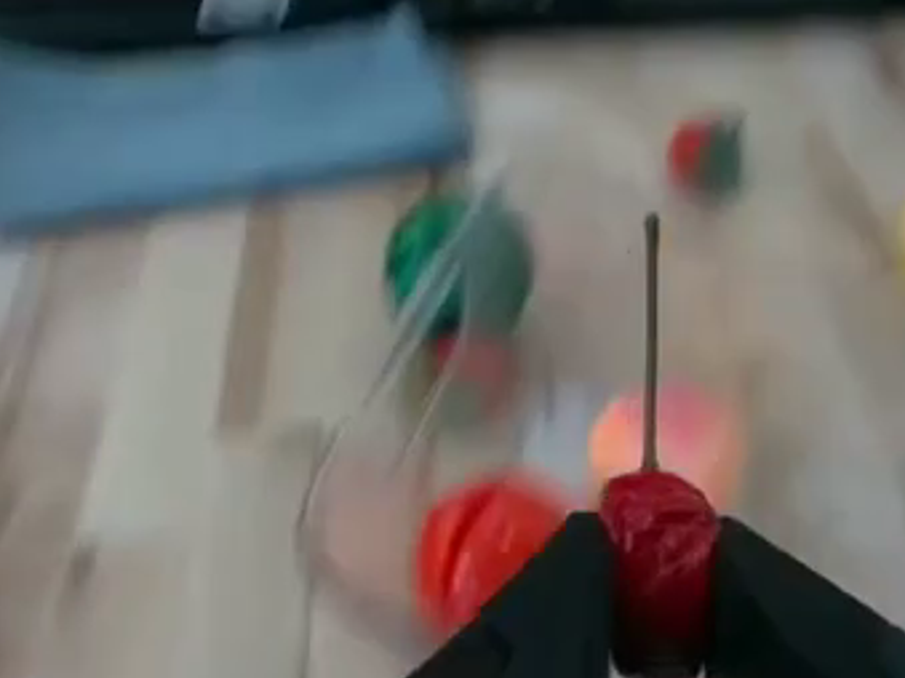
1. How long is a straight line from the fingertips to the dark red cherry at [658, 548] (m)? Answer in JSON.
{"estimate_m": 0.015}
